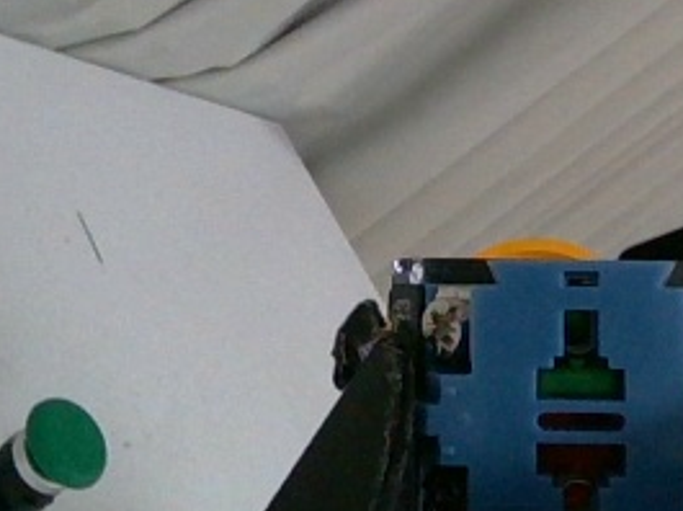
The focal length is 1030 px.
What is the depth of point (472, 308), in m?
0.095
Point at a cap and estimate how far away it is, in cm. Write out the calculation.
Location: (63, 434)
Edge pixels: (27, 424), (103, 462)
Apparent span = √((103 − 27)² + (462 − 424)²) = 85 px
True span ≈ 3.3 cm
Depth = focal length × true span / apparent span = 1030 × 3.3 / 85 = 40.0 cm
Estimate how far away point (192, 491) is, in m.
0.553
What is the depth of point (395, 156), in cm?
103.3
